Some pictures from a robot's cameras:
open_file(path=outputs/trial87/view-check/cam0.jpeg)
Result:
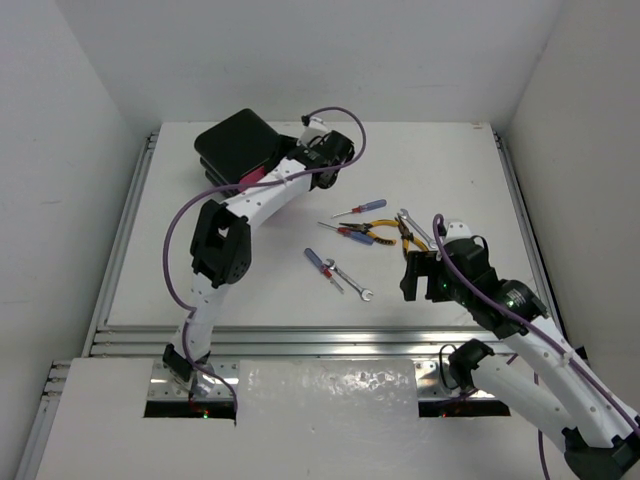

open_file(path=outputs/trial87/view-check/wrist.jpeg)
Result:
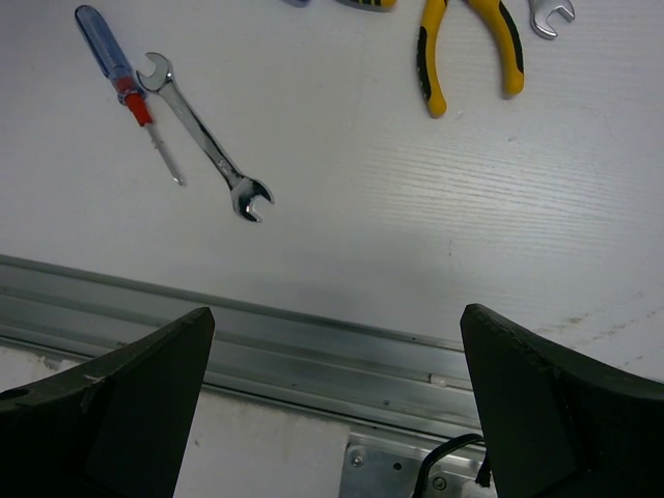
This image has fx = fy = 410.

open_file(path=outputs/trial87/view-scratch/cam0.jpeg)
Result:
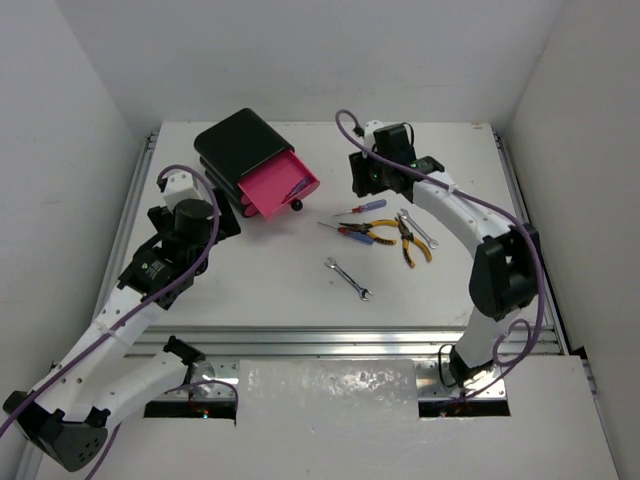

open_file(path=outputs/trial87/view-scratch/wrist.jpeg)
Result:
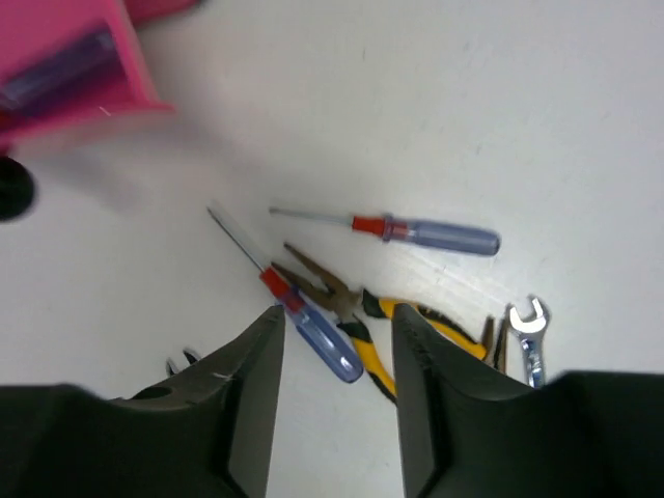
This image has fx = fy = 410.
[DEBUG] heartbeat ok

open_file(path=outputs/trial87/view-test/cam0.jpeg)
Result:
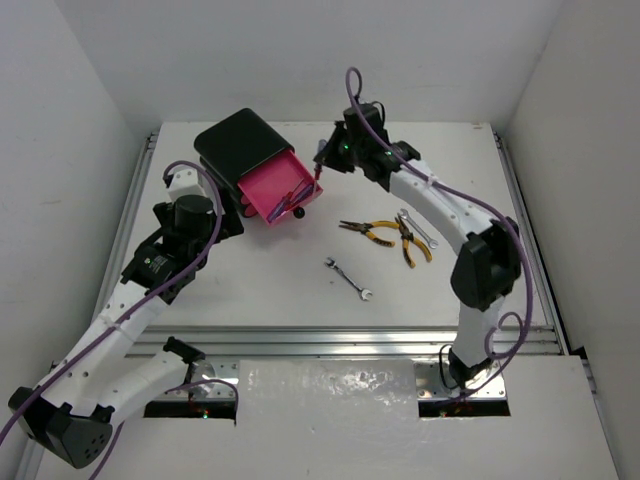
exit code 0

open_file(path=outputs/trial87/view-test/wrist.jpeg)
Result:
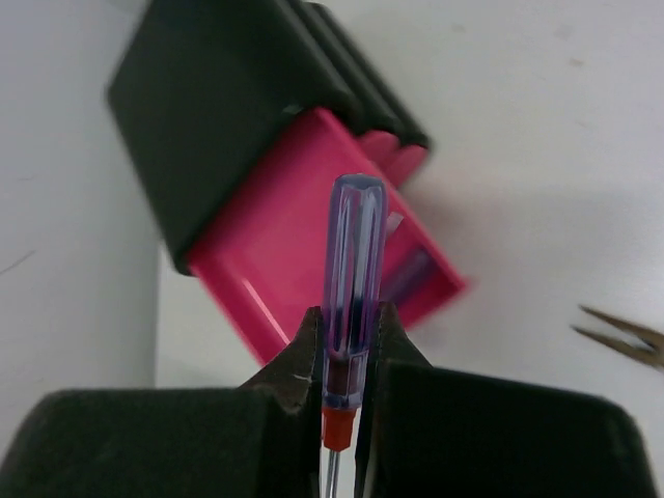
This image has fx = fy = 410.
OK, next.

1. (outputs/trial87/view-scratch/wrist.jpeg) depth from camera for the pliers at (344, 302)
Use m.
0.301 m.
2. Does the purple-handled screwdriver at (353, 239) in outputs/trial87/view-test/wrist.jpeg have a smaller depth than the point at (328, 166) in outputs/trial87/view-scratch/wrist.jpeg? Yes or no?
Yes.
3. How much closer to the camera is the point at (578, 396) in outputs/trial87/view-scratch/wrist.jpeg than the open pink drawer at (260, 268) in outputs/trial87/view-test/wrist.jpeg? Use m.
0.303 m.
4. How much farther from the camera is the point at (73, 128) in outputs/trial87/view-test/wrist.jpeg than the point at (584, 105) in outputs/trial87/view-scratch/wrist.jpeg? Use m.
0.345 m.
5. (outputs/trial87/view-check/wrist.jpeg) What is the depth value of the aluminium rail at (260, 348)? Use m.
0.323 m.
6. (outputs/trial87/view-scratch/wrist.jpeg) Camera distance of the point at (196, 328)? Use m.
0.314 m.
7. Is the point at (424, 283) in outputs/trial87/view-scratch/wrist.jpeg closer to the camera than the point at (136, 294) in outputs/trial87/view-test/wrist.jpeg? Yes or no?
Yes.
